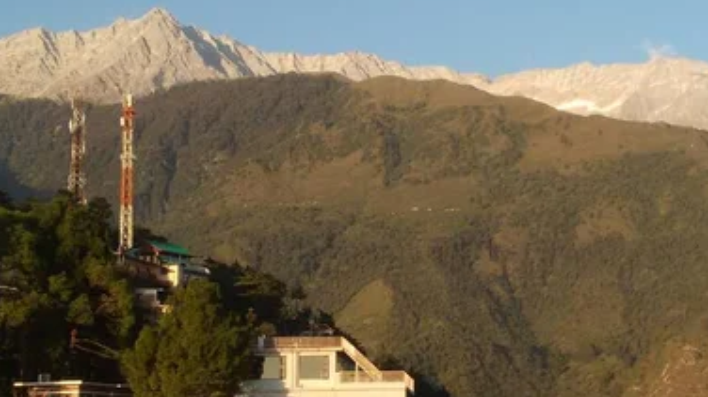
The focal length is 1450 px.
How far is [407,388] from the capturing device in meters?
52.3

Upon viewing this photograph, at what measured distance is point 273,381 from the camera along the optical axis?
166 feet

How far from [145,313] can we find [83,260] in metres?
4.54

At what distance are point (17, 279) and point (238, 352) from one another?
8705 mm

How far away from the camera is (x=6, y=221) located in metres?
49.7

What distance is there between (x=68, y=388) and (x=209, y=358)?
4413mm

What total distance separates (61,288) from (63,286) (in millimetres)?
118

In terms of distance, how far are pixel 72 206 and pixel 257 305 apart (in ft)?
65.7

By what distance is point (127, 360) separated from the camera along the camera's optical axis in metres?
45.9

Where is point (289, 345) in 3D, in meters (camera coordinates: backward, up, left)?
(-51.21, -5.20, 2.30)

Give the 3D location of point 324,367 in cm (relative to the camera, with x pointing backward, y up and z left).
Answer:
(-5112, -599, 103)

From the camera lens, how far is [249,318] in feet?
169

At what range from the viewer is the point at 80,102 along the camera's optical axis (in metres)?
79.1

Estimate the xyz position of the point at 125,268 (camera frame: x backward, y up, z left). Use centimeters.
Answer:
(-5773, -277, 907)

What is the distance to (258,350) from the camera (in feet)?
167

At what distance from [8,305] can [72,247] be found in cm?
432

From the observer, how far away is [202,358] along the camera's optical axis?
44.9 metres

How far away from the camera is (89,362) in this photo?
50.2 m
